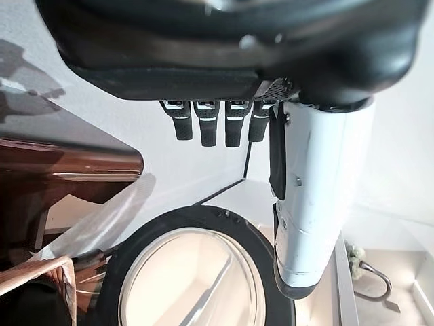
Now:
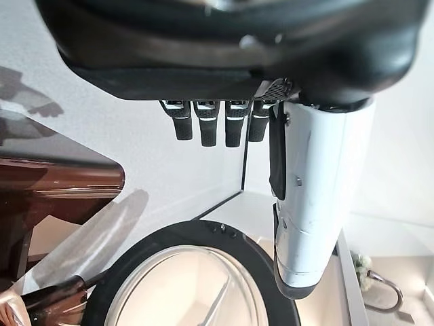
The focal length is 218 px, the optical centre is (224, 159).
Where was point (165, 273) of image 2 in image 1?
[173, 251]
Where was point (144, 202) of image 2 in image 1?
[152, 185]
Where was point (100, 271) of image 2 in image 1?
[111, 246]
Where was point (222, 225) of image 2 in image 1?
[227, 211]
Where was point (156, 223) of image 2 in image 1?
[162, 205]
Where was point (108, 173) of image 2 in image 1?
[126, 159]
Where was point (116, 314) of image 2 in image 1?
[130, 286]
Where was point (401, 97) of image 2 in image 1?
[410, 94]
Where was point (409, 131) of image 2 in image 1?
[415, 129]
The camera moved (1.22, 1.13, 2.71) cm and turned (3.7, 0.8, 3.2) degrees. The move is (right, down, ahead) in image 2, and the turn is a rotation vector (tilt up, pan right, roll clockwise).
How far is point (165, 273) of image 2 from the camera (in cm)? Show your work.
Same point in image 1: (173, 251)
Lens distortion: small
With the camera's turn undone = (173, 251) rotated by (-3.7, -0.8, -3.2) degrees = (174, 271)
Parallax in x = 174 - 165 = 9 px, too small to triangulate
Depth: about 47.8 cm
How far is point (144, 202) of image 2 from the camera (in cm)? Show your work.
Same point in image 1: (152, 185)
Lens distortion: small
With the camera's turn undone = (152, 185) rotated by (-3.7, -0.8, -3.2) degrees = (150, 204)
Parallax in x = 150 - 144 = 6 px, too small to triangulate
Depth: about 85.7 cm
